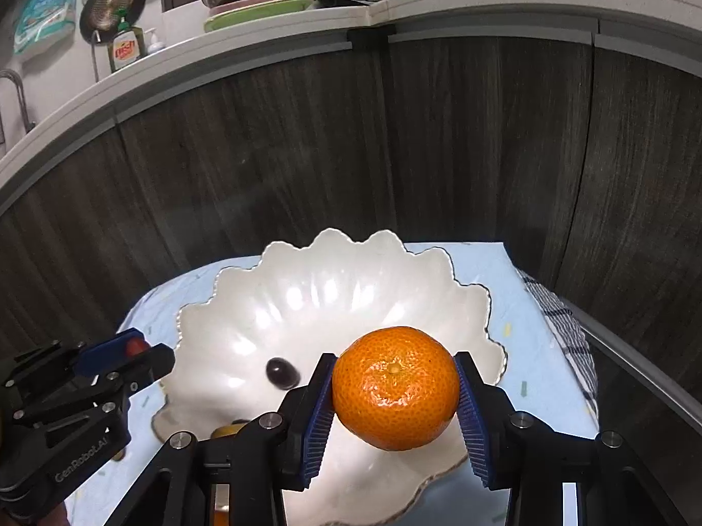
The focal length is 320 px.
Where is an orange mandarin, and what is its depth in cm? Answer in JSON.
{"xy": [395, 389], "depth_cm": 8.9}
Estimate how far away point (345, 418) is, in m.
0.093
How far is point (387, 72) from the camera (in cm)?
45.8
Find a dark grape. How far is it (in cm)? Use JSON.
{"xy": [280, 372], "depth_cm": 24.5}
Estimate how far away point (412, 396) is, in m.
0.088
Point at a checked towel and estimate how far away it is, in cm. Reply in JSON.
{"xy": [564, 330], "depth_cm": 28.2}
